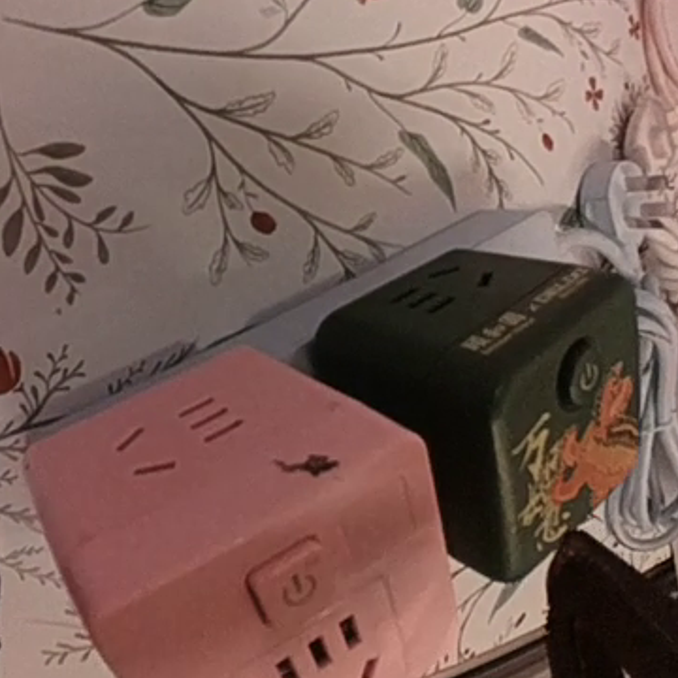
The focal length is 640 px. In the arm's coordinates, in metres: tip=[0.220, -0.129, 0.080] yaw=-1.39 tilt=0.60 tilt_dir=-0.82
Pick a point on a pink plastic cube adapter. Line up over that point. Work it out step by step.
Pink plastic cube adapter: at (242, 520)
Spot straight below the gripper: (273, 581)
Error right in the image ≈ -0.006 m
Error up in the image ≈ 0.015 m
Image right, in the arm's axes = (cos(yaw), sin(yaw)) = (cos(-1.39), sin(-1.39)) = (0.180, -0.984)
Image up, in the arm's axes = (-sin(yaw), cos(yaw)) = (0.984, 0.180)
Move = error right * image right + error up * image up = -0.006 * (0.180, -0.984) + 0.015 * (0.984, 0.180) = (0.014, 0.009) m
New position = tip + move = (0.220, -0.129) + (0.014, 0.009) = (0.234, -0.120) m
Distance to move = sqrt(0.014^2 + 0.009^2) = 0.017 m
Lined up already (within 0.02 m)? 0.017 < 0.02, so yes
